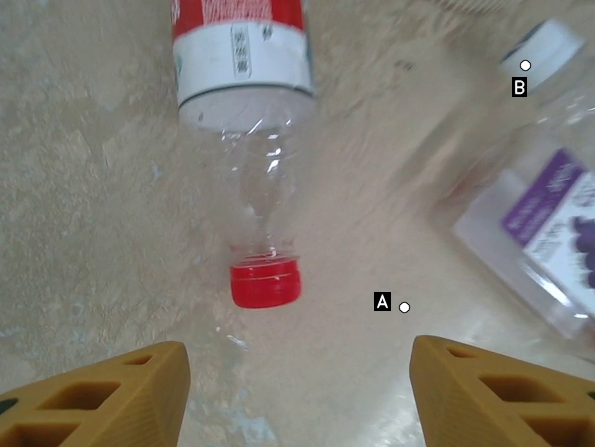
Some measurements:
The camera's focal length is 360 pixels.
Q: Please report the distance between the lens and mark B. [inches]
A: Around 7.1 in.
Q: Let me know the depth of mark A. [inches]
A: Depth: 7.8 in.
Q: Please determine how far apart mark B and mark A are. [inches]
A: I'd say 5.5 in.
